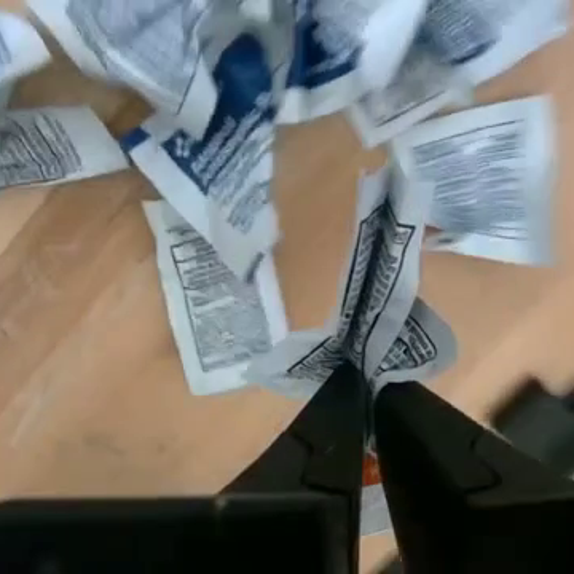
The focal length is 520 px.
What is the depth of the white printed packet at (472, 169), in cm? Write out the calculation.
Actual size ≈ 4.0 cm
Endpoints: (472, 109), (472, 255)
Size in pixels = 255 - 109 = 146 px
Depth = focal length * actual size / size in pixels = 520 * 4.0 / 146 = 14.2 cm
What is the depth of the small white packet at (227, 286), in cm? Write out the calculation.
Actual size ≈ 3.0 cm
Endpoints: (166, 300), (277, 276)
Size in pixels = sqrt((277 - 166)^2 + (300 - 276)^2) = 114 px
Depth = focal length * actual size / size in pixels = 520 * 3.0 / 114 = 13.7 cm
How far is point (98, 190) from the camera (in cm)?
12.3
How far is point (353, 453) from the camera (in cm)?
6.8
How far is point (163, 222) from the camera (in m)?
0.129
